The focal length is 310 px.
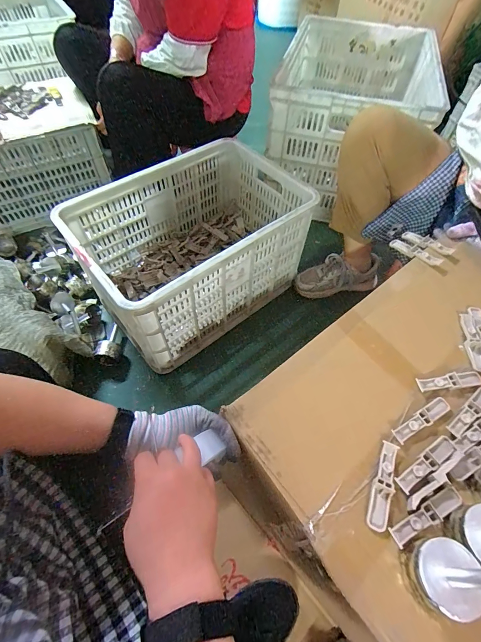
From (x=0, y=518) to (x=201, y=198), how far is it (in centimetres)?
87.7

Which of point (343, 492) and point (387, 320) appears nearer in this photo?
point (343, 492)

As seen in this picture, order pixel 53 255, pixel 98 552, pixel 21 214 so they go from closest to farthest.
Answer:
pixel 98 552
pixel 53 255
pixel 21 214

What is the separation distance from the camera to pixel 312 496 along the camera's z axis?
0.372m

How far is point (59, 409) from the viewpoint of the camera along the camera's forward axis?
347mm

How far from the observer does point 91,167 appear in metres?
1.121

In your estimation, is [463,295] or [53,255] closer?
[463,295]

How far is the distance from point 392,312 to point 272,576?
0.539 m

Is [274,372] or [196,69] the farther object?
[196,69]

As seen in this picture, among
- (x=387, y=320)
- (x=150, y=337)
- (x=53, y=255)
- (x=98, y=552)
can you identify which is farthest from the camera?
(x=53, y=255)

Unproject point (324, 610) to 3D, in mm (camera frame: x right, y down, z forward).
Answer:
(153, 526, 568)

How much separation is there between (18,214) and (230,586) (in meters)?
1.288

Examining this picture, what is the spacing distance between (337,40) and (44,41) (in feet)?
3.837

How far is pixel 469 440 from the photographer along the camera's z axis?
404 mm

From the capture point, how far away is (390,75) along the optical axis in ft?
4.245

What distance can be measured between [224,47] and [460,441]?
3.506 feet

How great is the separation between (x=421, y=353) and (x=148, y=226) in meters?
0.773

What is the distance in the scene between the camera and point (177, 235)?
100.2 centimetres

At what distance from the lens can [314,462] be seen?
1.300 feet

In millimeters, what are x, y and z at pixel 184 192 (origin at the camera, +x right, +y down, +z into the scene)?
(-165, -378, 915)

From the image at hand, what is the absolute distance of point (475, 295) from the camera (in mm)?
547

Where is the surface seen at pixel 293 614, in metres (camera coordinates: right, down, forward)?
(0.092, 0.509, 0.543)

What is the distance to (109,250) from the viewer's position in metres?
0.889
